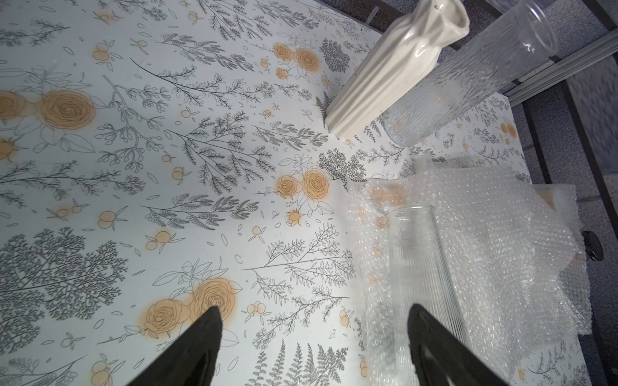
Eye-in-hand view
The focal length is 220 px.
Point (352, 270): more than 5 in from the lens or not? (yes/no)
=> yes
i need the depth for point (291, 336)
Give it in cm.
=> 23.6 cm
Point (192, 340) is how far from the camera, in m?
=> 0.074 m
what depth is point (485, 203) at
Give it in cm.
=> 37.4 cm
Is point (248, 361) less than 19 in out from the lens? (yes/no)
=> yes
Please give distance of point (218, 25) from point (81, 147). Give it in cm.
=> 21.3 cm
